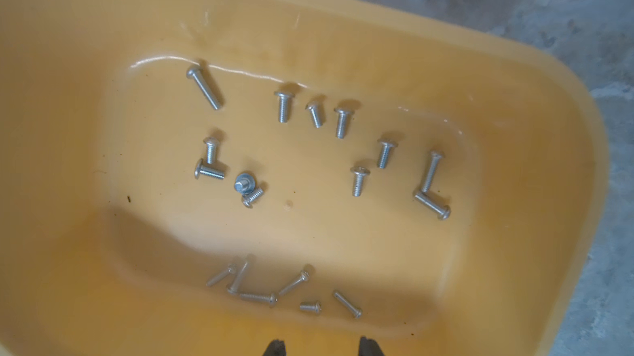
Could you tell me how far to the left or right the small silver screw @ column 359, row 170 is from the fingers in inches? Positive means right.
+0.8
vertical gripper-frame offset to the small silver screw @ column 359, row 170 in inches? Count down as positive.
-1.1
